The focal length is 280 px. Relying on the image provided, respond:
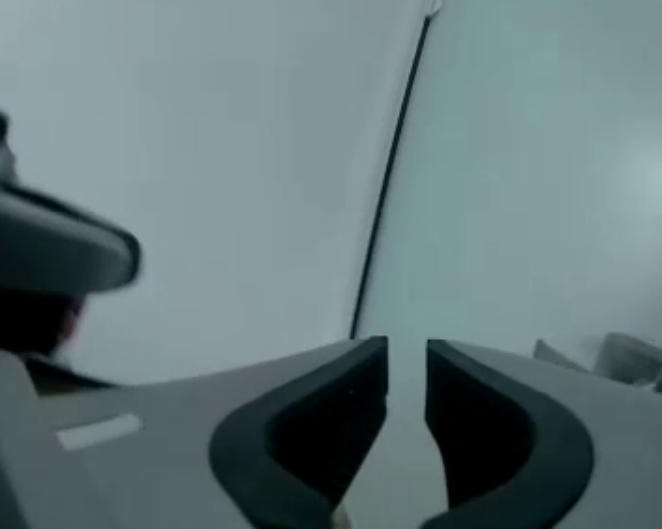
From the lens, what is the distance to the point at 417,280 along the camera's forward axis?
24.30 inches

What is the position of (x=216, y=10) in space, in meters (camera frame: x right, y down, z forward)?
(-0.444, -0.804, 0.728)

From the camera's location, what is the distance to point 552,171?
0.276 m

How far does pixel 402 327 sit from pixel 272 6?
3.542 feet

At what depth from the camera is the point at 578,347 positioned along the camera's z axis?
0.243m

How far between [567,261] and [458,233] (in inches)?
9.20

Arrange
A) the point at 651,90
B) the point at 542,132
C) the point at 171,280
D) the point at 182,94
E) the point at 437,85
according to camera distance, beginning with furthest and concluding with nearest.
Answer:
1. the point at 171,280
2. the point at 182,94
3. the point at 437,85
4. the point at 542,132
5. the point at 651,90

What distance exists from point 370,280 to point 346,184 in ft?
1.061

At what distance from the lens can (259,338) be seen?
1.088 metres

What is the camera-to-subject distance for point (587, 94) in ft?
0.690

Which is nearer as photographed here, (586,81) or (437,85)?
(586,81)

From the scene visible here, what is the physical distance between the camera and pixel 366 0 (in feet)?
2.358

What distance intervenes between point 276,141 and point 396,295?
0.608 m

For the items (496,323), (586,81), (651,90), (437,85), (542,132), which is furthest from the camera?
(437,85)

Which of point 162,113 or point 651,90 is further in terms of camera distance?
point 162,113

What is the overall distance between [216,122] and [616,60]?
1017 mm

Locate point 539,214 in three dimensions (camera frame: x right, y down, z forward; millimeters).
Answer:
(272, -58, 303)

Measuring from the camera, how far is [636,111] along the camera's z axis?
155 mm

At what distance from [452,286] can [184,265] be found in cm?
88.7

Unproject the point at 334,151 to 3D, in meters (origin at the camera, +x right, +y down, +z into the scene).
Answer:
(0.001, -0.366, 0.883)

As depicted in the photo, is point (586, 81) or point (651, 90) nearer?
point (651, 90)

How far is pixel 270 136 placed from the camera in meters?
0.873

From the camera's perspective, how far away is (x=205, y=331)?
107.4 cm
